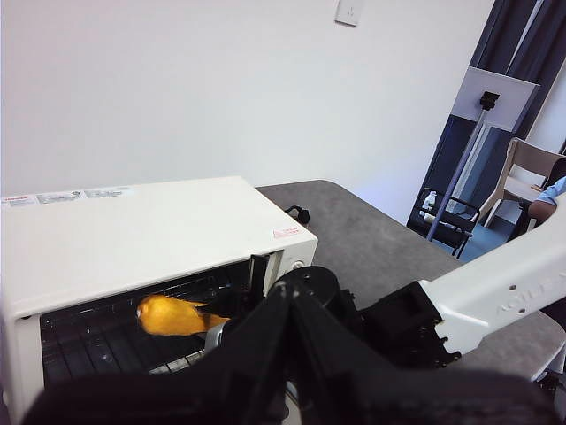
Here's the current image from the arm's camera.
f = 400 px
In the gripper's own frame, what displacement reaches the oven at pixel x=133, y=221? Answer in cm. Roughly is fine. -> Using the gripper's own axes, the move from the fingertips to the oven at pixel x=133, y=221 is 19 centimeters to the left, 11 centimeters down and 34 centimeters forward.
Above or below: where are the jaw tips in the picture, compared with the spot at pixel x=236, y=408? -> In the picture, the jaw tips are above the spot at pixel x=236, y=408.
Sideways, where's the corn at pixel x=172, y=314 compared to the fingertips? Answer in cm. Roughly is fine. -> The left/right displacement of the corn at pixel x=172, y=314 relative to the tool tip is 12 centimeters to the left.
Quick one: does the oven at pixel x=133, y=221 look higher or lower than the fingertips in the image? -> In the image, the oven at pixel x=133, y=221 appears higher than the fingertips.
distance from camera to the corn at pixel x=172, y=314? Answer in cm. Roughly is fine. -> The corn at pixel x=172, y=314 sits 42 centimeters from the camera.
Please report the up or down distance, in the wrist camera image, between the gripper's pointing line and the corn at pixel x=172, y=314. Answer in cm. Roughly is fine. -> In end-effector coordinates, the vertical delta from the gripper's pointing axis to the corn at pixel x=172, y=314 is 17 centimeters down.
